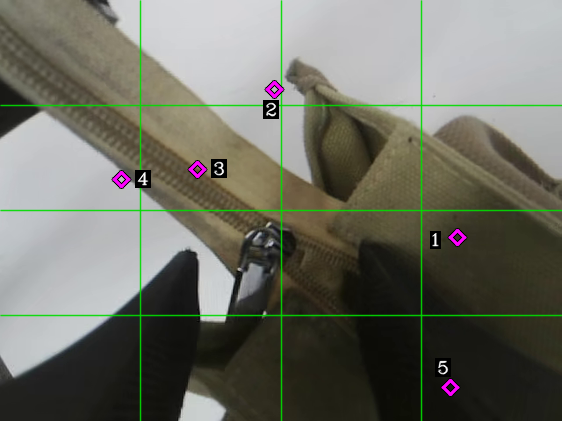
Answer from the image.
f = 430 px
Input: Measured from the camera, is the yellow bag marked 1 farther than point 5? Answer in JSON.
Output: {"value": true}
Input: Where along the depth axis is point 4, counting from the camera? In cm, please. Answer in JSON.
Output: {"value_cm": 36.3}
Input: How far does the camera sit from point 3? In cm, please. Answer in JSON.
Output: {"value_cm": 10.6}
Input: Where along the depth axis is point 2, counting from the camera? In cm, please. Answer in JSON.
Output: {"value_cm": 33.3}
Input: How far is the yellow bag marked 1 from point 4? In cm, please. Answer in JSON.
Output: {"value_cm": 31.0}
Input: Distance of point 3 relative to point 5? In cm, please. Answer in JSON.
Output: {"value_cm": 7.1}
